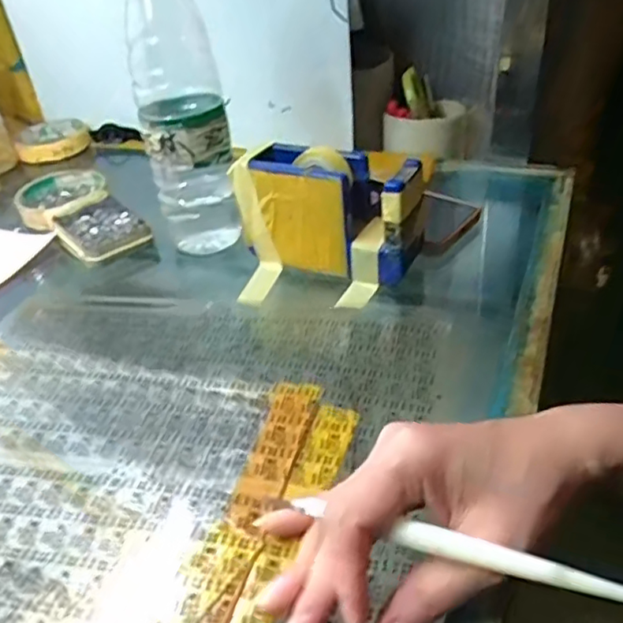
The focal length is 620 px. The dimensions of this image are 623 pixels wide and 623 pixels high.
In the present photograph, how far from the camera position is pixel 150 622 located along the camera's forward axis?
257 mm

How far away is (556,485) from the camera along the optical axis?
0.825ft

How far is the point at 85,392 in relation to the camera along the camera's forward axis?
376 mm

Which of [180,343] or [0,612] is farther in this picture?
[180,343]

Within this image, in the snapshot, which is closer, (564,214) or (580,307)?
(564,214)

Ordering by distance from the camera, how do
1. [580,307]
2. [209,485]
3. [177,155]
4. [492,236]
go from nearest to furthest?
1. [209,485]
2. [177,155]
3. [580,307]
4. [492,236]

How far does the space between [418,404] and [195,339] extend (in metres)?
0.155

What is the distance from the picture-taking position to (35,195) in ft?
2.040

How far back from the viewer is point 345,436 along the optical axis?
0.333 meters

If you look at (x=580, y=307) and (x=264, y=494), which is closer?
(x=264, y=494)

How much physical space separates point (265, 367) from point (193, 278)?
20.2cm

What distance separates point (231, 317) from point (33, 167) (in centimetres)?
44.4

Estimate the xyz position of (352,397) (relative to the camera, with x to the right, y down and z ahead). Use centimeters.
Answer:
(2.3, 5.0, 35.5)

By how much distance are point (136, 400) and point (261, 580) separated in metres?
0.141

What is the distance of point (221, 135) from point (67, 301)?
17.2cm

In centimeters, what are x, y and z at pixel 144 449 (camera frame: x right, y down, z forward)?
(-9.0, 7.4, 33.3)

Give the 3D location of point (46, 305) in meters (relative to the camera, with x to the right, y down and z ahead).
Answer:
(-0.200, -0.004, 0.467)

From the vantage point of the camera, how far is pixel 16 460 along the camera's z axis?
33.7 centimetres

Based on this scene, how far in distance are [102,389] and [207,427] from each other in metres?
0.079

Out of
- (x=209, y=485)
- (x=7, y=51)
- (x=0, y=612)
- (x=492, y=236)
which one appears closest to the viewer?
(x=0, y=612)

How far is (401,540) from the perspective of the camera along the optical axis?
24.2 centimetres

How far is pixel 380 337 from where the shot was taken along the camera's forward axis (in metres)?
0.395

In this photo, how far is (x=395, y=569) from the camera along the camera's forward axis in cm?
27.2
